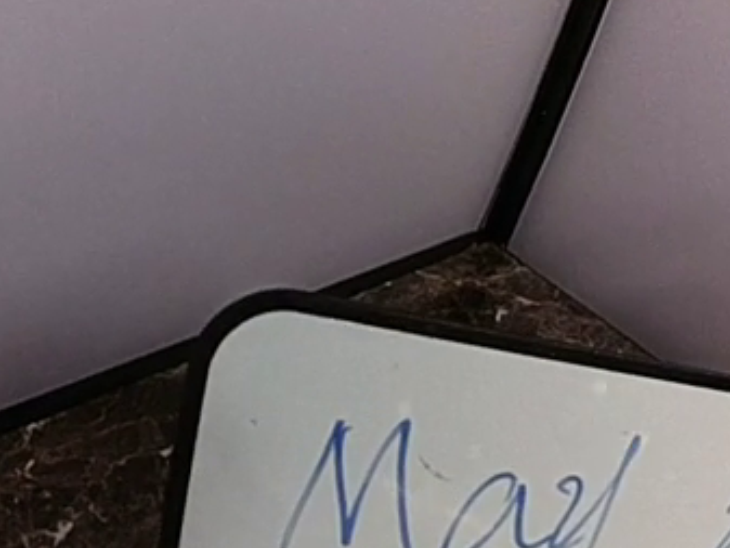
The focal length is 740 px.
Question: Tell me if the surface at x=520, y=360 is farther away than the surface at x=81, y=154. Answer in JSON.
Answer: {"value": false}

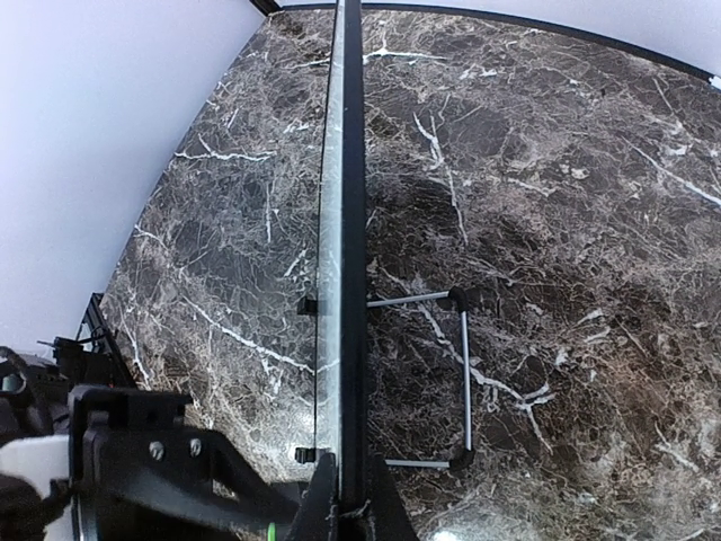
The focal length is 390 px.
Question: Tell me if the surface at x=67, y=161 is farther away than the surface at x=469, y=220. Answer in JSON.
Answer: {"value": true}

